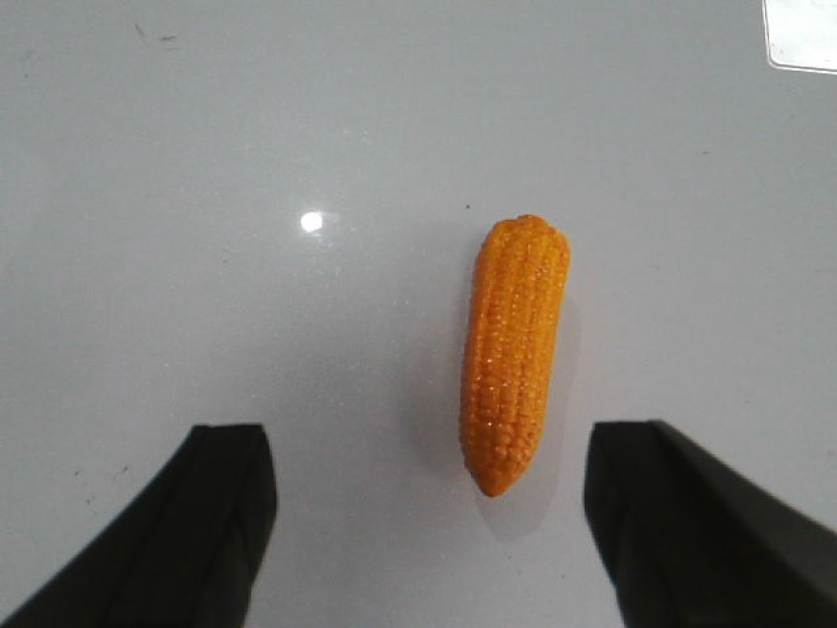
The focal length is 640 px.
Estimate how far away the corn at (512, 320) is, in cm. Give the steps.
True span ≈ 13.6 cm
Endpoints: (485, 494), (530, 215)
Span in pixels = √((530 - 485)² + (494 - 215)²) = 283 px
Depth = focal length · true span / span in pixels = 640 · 13.6 / 283 = 30.8 cm
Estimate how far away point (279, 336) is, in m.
0.341
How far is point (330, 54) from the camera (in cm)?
42.2
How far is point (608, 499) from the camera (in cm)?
10.0
